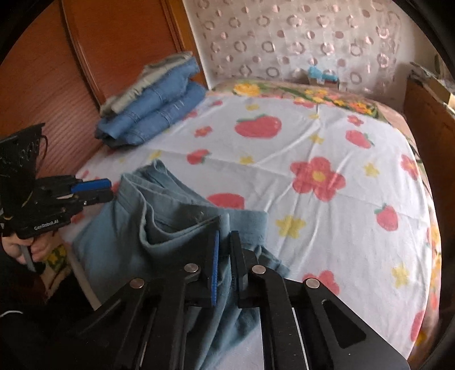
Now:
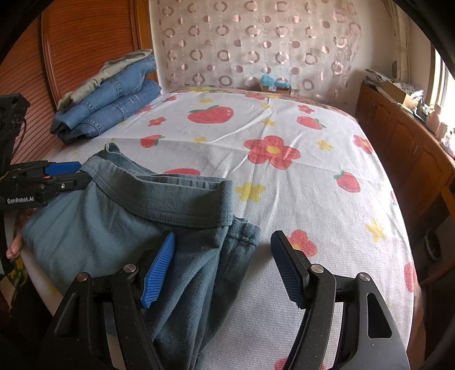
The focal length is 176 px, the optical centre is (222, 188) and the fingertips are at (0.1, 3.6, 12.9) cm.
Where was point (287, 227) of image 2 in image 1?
[317, 267]
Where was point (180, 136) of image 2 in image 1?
[226, 153]
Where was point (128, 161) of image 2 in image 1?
[173, 182]
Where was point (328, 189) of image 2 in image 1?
[365, 226]
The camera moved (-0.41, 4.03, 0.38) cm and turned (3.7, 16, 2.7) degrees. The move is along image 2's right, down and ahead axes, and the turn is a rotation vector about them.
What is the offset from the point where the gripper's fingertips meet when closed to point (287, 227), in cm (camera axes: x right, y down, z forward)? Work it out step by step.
Same point in image 1: (317, 267)
Lens distortion: too large to triangulate
Depth by eye ≈ 13.0 cm
Right of the camera ≈ 5.1 cm
Down from the camera ≈ 3.1 cm
Offset = (right, down, depth) - fingertips = (5.1, 3.1, 13.0) - (0.1, 3.6, 12.9) = (5.0, -0.5, 0.1) cm
Would closing now pinch that exact spot? maybe
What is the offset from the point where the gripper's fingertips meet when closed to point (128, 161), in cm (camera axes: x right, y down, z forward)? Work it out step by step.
Same point in image 1: (173, 182)
Lens distortion: too large to triangulate
Depth by eye ≈ 18.5 cm
Right of the camera ≈ -11.1 cm
Down from the camera ≈ -3.2 cm
Offset = (right, down, depth) - fingertips = (-11.1, -3.2, 18.5) - (0.1, 3.6, 12.9) = (-11.2, -6.8, 5.6) cm
Would closing now pinch that exact spot? no
